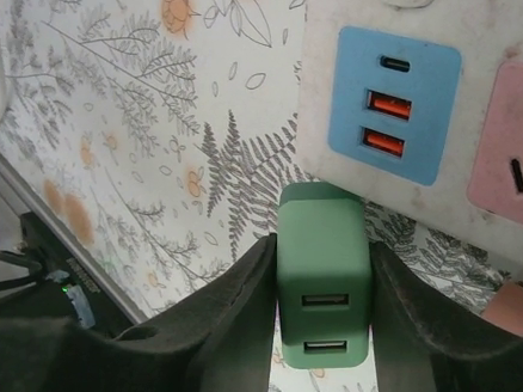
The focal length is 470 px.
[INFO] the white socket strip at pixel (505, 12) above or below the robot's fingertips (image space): above
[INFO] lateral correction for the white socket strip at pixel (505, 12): right
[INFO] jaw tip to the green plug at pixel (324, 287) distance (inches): 1
